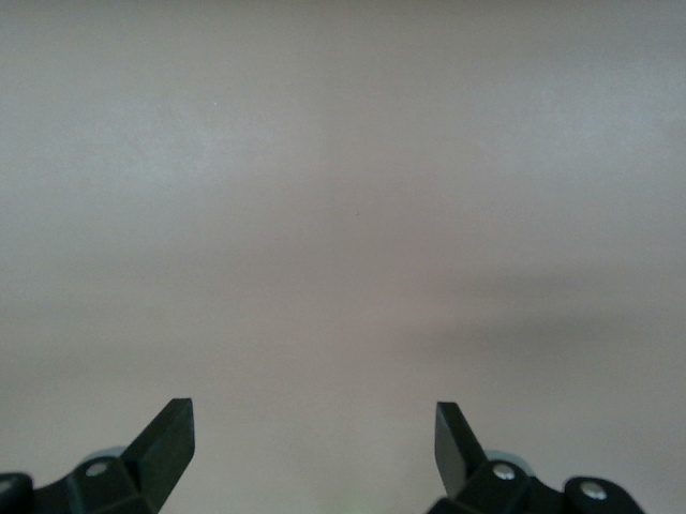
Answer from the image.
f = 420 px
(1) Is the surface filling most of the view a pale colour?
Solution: Yes, it is a pale greyish beige.
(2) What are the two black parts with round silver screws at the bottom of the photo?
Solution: Gripper fingers
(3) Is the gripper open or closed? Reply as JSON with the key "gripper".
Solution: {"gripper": "open"}
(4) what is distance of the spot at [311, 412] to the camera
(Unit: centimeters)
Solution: Roughly 63.4 cm
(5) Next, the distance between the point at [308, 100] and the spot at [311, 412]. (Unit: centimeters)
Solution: Roughly 45.6 cm
